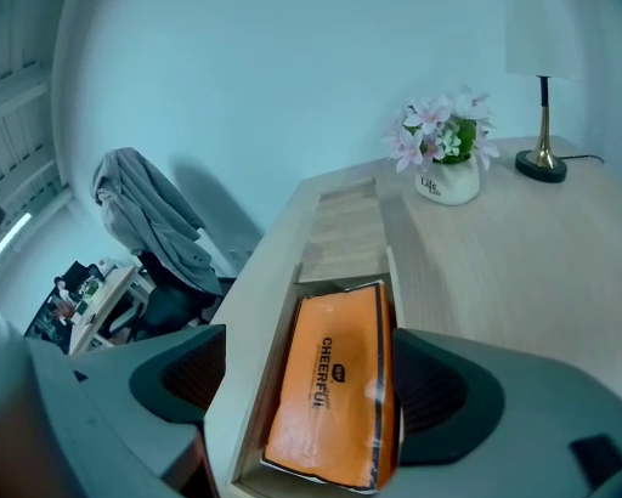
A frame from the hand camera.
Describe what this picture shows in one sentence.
A gripper with grey and black fingers is around an orange pack marked "CHEERFUL" in an open compartment of a light wooden surface, with a pot of pale pink flowers and a lamp beyond it and a jacket draped over a chair to the left.
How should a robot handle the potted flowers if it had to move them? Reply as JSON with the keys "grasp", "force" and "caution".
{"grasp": "hold the white pot around its sides, not the petals or leaves", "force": "gentle but firm enough that the pot does not slip", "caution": "keep it upright and avoid bumping the lamp nearby"}
Find the depth of the orange tissue pack seen at (x=331, y=388). Report lengths in centimetres.
11.2 cm
